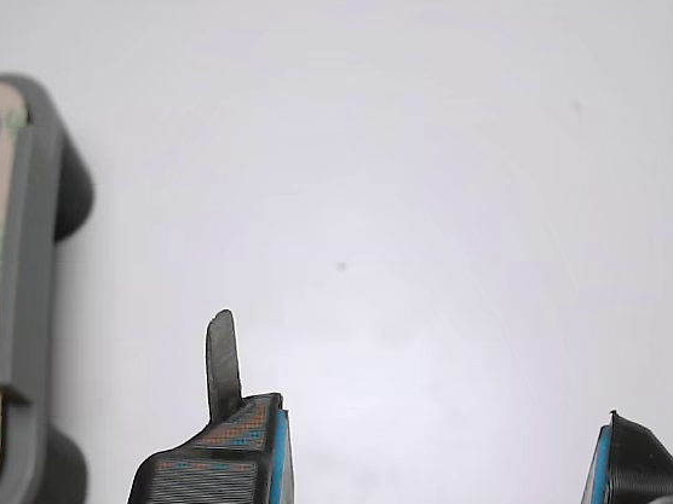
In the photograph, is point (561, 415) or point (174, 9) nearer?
point (561, 415)

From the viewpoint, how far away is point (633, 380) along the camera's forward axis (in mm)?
285

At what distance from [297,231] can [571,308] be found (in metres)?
0.107

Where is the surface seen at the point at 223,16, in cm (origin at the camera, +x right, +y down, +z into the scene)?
(-5.2, -10.9, 36.7)

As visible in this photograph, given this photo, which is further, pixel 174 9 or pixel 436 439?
pixel 174 9

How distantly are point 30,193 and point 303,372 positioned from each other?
0.375 ft

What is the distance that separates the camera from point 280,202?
1.060 ft

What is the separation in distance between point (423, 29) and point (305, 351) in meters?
0.155

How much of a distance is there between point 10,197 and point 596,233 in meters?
0.215

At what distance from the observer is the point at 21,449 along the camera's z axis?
0.754ft

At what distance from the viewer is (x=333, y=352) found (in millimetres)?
296

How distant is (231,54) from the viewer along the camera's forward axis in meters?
0.356

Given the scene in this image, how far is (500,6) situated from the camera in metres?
0.363

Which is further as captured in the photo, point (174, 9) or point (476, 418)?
point (174, 9)

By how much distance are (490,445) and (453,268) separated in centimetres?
6.8

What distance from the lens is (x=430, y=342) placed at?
0.296 m

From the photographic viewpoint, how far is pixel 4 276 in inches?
9.30

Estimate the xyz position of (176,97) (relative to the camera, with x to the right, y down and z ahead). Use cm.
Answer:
(-6.9, -6.7, 34.8)

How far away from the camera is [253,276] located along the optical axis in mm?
310

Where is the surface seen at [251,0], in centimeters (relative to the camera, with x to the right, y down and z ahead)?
(-4.0, -11.7, 37.0)

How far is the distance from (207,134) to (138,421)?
122mm
